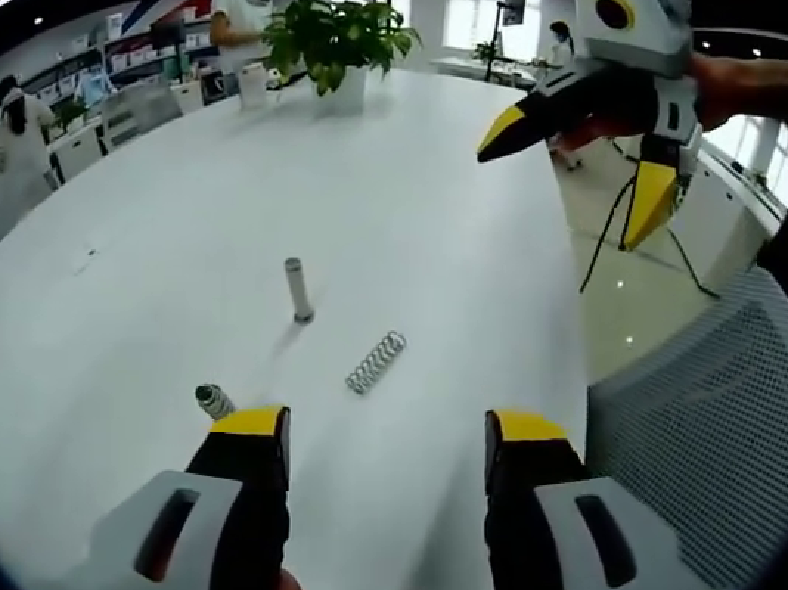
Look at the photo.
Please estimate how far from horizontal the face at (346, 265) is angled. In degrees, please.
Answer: 0
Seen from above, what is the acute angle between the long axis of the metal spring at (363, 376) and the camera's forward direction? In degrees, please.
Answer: 33
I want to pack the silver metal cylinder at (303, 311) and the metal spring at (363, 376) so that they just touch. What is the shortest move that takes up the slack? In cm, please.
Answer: 5.7
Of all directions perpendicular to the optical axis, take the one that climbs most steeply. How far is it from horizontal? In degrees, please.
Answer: 43
